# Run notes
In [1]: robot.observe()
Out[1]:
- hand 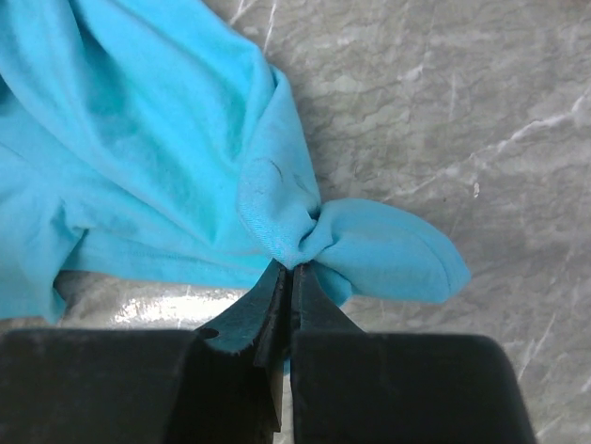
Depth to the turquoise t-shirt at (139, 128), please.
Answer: 22.2 centimetres from the camera.
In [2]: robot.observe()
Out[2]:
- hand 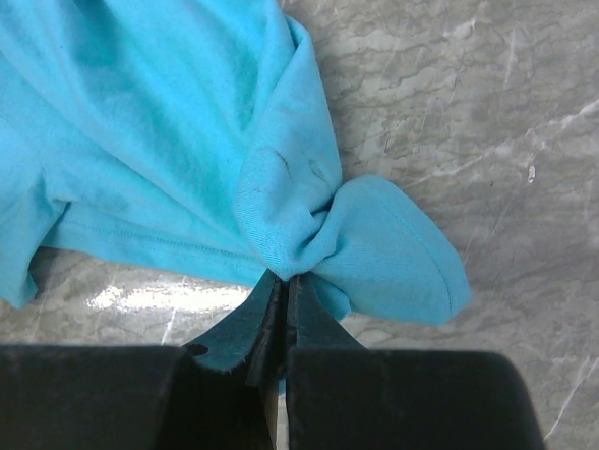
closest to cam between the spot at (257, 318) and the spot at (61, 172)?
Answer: The spot at (257, 318) is nearer the lens.
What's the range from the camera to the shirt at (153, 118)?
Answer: Maybe 20.4 centimetres.
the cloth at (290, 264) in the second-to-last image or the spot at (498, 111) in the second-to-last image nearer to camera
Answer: That's the cloth at (290, 264) in the second-to-last image.
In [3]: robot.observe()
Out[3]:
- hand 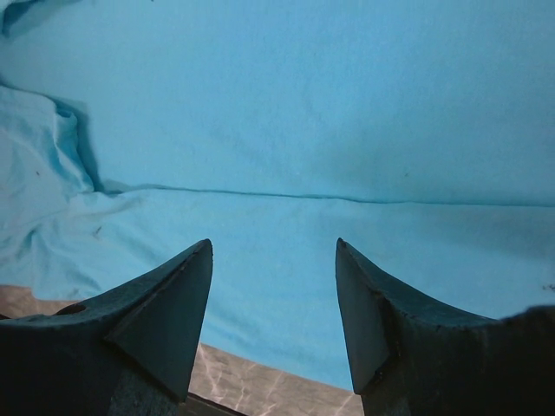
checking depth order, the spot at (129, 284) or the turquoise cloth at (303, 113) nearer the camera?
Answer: Pretty sure it's the spot at (129, 284).
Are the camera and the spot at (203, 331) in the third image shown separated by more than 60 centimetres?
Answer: No
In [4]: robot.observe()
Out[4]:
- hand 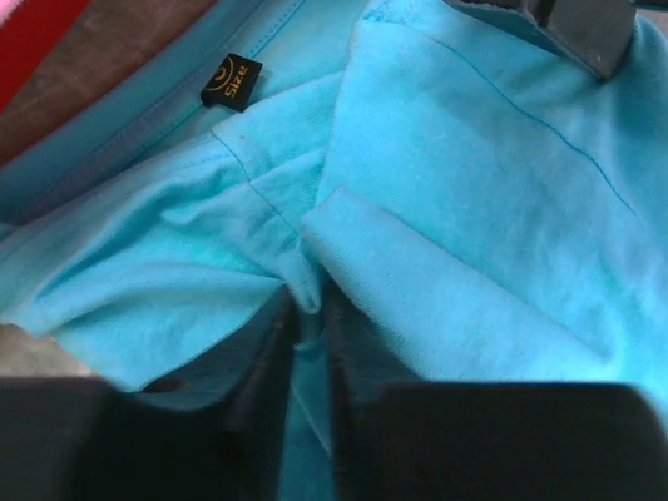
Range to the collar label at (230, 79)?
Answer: It's roughly 14.9 centimetres from the lens.
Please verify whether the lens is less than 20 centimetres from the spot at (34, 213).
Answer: Yes
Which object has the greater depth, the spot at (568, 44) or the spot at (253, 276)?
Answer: The spot at (253, 276) lies farther out.
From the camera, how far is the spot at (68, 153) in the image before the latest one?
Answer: Close to 26.2 centimetres.
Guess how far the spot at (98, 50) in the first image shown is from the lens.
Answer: 22.2 centimetres or so.
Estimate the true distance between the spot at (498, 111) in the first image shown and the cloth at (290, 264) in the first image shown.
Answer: roughly 18.2 centimetres
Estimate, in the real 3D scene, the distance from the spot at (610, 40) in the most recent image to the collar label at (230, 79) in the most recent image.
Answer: ~11.2 centimetres
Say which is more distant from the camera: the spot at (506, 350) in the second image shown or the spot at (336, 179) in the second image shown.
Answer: The spot at (506, 350) in the second image shown is the farther one.
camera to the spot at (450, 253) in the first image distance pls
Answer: About 18.8 centimetres.
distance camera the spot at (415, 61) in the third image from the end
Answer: Roughly 20.9 centimetres.
